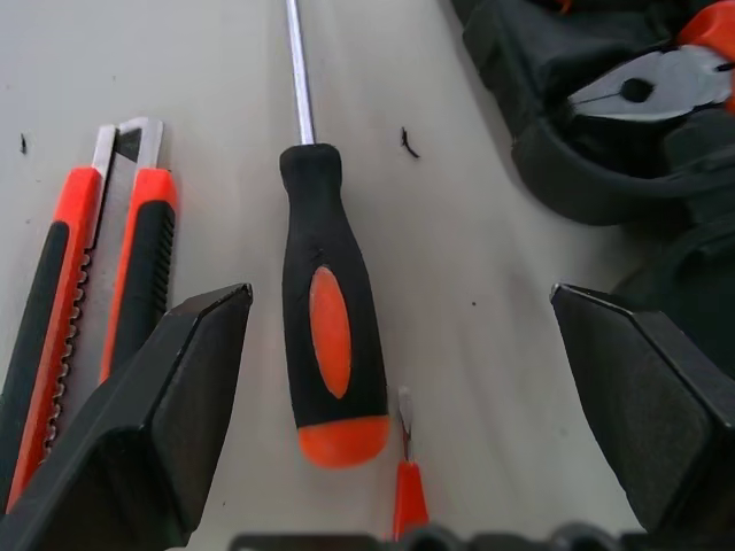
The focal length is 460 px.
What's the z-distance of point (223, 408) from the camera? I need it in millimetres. roughly 82 millimeters
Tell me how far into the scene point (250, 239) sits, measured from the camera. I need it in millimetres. roughly 136 millimeters
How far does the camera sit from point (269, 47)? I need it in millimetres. roughly 158 millimeters
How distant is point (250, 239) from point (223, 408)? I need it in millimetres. roughly 65 millimeters
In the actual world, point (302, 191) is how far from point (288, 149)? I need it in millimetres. roughly 18 millimeters
